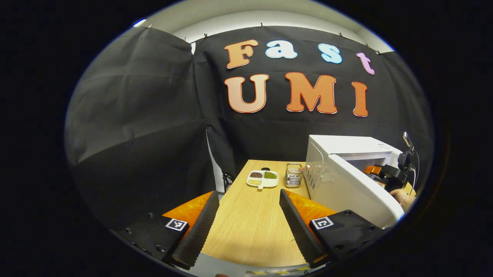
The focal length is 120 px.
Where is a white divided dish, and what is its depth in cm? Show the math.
Location: (267, 183)
Edge pixels: (246, 180), (278, 180)
Apparent size = 278 - 246 = 32 px
Physical size ≈ 16.3 cm
Depth = focal length · physical size / apparent size = 120 · 16.3 / 32 = 61.1 cm
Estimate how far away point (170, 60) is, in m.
0.604
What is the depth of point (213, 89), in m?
0.951
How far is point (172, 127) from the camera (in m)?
0.686
